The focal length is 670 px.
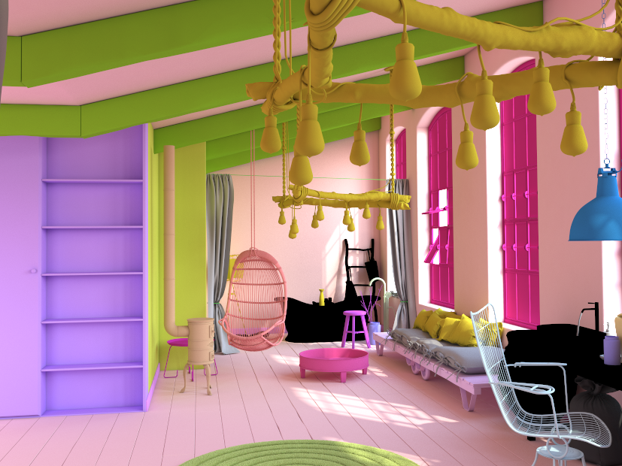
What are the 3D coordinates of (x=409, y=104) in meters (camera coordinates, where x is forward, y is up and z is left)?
(3.18, 0.62, -0.47)

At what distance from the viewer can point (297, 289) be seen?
1255 cm

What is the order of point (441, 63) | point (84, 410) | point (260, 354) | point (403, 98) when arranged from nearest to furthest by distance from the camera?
point (403, 98), point (84, 410), point (441, 63), point (260, 354)

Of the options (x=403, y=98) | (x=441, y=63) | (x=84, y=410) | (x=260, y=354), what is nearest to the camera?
(x=403, y=98)

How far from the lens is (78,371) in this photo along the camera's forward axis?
6.89 metres

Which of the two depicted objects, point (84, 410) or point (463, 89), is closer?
point (463, 89)

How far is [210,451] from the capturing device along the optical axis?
548 cm

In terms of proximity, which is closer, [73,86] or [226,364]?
[73,86]

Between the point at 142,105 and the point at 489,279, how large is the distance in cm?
454

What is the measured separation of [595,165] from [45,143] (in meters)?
5.30

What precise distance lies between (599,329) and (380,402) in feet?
8.36

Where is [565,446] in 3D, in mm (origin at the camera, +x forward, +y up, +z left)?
(4560, -1459, -1739)

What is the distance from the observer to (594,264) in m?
5.87

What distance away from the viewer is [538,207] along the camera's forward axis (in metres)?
6.82

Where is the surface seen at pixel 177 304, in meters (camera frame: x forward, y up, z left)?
(8.98, -0.96, 1.79)

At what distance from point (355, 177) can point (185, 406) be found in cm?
680

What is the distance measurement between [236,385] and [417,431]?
8.91 feet

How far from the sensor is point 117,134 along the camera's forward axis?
698cm

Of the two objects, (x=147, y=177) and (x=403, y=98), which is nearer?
(x=403, y=98)

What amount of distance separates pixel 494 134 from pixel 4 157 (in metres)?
5.48

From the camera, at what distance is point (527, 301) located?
7.53 m

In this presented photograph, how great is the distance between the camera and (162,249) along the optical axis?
8.96 metres

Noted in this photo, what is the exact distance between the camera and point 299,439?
19.0ft
